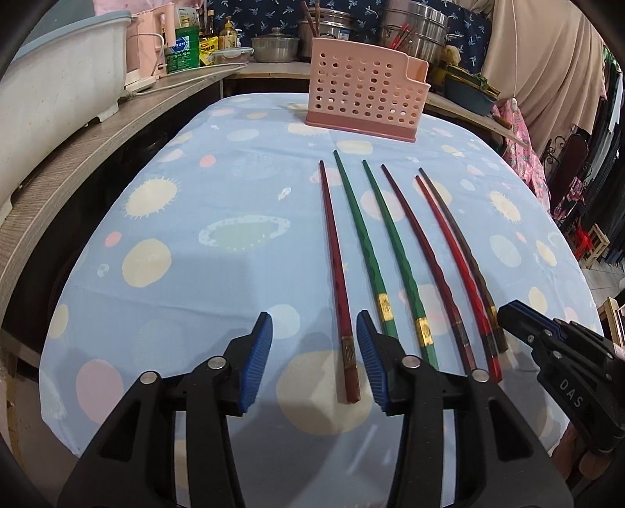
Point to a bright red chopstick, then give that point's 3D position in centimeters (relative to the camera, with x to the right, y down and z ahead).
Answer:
(465, 277), at (12.9, 2.0, 17.4)

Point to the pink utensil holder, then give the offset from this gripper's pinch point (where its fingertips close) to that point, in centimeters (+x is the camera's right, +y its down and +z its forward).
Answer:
(365, 92), offset (7.7, -27.0, 15.8)

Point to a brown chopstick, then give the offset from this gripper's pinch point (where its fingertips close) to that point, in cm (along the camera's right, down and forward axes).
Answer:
[465,249], offset (14.5, -3.8, 6.6)

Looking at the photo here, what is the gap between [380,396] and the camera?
2.79 inches

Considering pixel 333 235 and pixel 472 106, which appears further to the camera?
pixel 472 106

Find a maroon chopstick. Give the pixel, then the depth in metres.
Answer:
(437, 273), 0.173 metres

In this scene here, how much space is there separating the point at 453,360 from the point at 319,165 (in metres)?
0.23

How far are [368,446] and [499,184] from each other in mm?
416

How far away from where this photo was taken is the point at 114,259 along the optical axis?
6.11 inches

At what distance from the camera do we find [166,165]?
0.801 ft

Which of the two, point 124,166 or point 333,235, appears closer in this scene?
point 333,235

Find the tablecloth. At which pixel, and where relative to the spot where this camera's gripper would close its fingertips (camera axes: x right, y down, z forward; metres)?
(188, 274), offset (-0.091, -0.020, 0.027)

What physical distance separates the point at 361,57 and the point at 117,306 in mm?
395

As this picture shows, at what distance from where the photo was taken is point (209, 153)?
263 millimetres

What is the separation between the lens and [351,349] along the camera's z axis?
134 mm

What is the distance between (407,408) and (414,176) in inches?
10.51

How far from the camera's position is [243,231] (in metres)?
0.19

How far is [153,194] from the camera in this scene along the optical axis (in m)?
0.21

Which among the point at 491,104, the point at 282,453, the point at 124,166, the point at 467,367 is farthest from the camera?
the point at 491,104

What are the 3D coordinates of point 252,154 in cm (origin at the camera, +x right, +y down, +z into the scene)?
(-7.3, -11.7, 26.4)

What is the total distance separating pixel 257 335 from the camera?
0.10m

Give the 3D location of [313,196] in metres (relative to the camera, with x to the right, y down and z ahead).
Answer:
(0.000, -0.053, 0.222)
